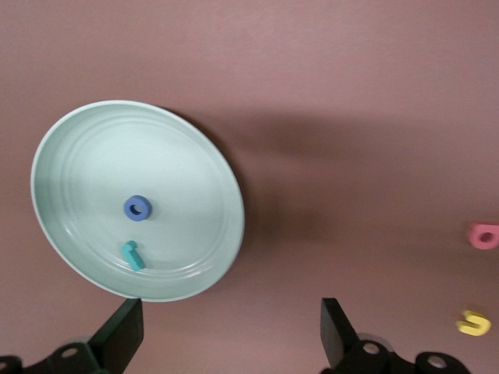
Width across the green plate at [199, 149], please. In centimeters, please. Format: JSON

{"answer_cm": 19.6}

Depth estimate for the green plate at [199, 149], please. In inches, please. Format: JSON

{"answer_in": 10.4}

